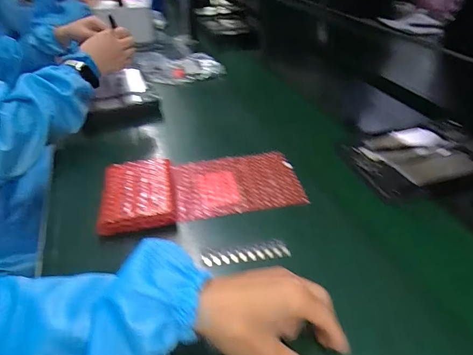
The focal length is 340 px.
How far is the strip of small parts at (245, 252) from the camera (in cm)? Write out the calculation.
Edge pixels: (200, 261), (287, 247)
Real size ≈ 10.3 cm
Apparent size = √((287 - 200)² + (261 - 247)²) = 88 px
Depth = focal length × real size / apparent size = 340 × 10.3 / 88 = 39.8 cm
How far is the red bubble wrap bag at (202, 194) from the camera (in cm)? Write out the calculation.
Edge pixels: (97, 212), (299, 180)
Real size ≈ 28.9 cm
Apparent size = √((299 - 97)² + (212 - 180)²) = 205 px
Depth = focal length × real size / apparent size = 340 × 28.9 / 205 = 47.9 cm
